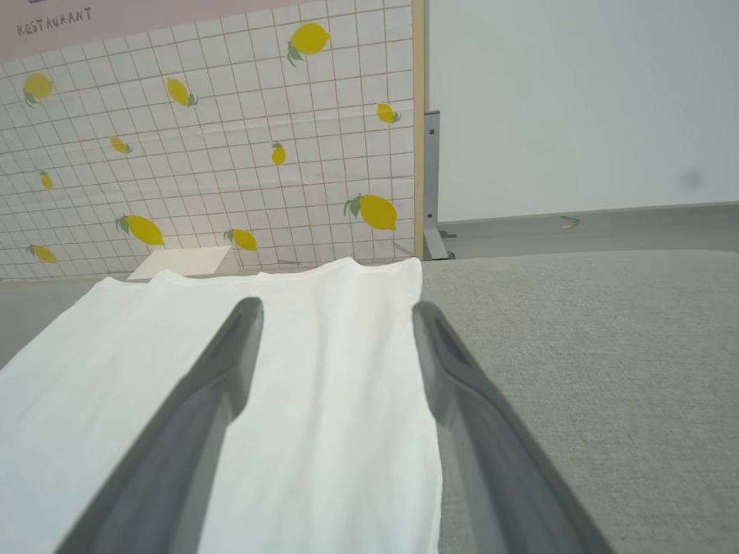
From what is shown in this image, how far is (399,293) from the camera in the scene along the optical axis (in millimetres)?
342

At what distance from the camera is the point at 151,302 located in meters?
0.360

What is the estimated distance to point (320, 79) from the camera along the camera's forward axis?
72.3cm

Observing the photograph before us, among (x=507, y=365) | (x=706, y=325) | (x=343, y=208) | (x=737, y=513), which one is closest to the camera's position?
(x=737, y=513)

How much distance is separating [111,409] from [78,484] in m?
0.054

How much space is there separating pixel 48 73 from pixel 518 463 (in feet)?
3.427

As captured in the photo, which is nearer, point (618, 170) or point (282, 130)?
point (282, 130)

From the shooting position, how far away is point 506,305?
12.63 inches

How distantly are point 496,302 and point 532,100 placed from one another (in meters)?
0.756

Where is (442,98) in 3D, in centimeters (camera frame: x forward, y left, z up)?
(89.3, -16.7, 41.2)

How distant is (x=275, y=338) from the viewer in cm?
29.8

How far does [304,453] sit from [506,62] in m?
0.919

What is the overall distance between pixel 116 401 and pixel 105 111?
0.771 m

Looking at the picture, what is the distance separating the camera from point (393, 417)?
0.230 metres

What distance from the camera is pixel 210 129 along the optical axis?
2.533 feet

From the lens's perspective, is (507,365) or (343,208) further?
(343,208)

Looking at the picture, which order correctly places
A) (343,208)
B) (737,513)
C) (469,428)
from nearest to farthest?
1. (469,428)
2. (737,513)
3. (343,208)

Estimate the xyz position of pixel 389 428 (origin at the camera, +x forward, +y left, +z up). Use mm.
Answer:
(224, -11, -88)

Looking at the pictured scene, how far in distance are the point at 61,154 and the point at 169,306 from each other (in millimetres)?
755

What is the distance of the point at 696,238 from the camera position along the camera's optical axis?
1.056 metres

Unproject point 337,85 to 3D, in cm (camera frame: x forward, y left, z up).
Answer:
(72.9, 6.1, 37.2)

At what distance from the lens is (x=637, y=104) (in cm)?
90.2
